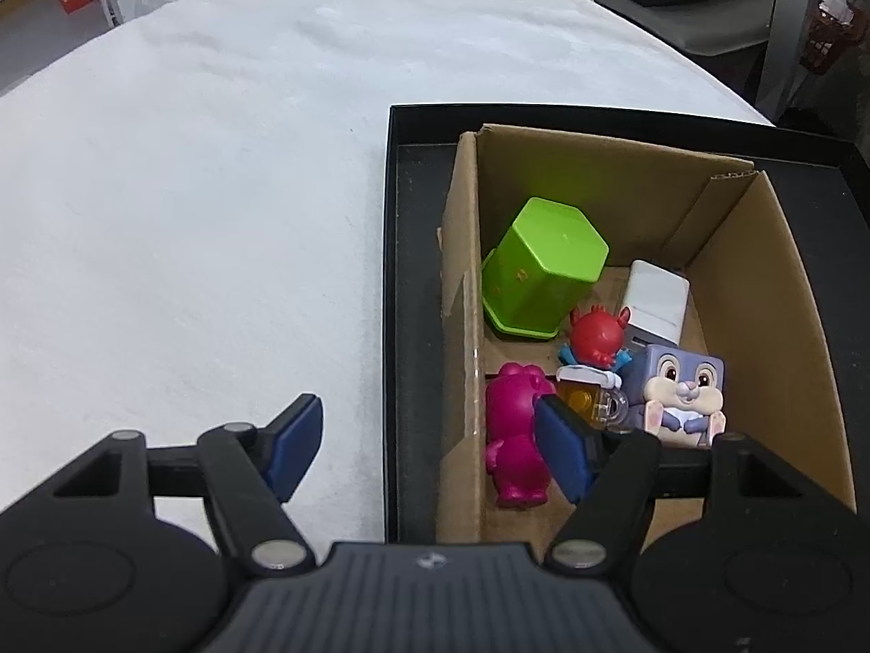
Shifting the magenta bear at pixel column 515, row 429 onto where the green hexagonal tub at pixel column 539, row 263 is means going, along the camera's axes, 0.5 inches to the right, 2.8 inches up and 0.4 inches forward.
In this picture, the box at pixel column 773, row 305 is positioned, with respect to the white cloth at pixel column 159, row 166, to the right.
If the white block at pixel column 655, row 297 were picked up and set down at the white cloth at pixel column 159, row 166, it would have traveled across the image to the left.
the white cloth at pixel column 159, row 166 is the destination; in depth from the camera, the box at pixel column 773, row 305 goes farther
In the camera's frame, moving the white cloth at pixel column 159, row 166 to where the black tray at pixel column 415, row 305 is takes 8.0 inches to the right, 4.1 inches down and 2.6 inches back.
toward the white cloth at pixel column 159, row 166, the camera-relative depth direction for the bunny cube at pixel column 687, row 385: farther
